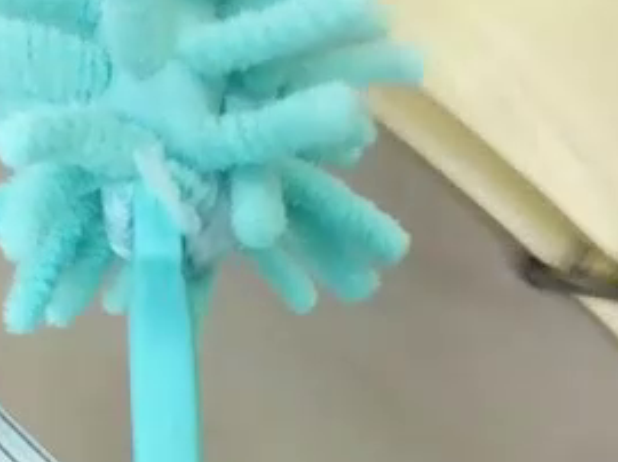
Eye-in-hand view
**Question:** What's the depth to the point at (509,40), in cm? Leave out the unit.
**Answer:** 33

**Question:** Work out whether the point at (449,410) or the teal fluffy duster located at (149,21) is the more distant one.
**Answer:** point at (449,410)

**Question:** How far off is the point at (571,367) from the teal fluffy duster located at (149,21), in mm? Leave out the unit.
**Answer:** 607

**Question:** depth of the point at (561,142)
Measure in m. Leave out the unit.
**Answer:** 0.33

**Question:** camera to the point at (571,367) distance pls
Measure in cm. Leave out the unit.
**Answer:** 65

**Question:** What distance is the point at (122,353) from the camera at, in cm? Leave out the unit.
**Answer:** 70

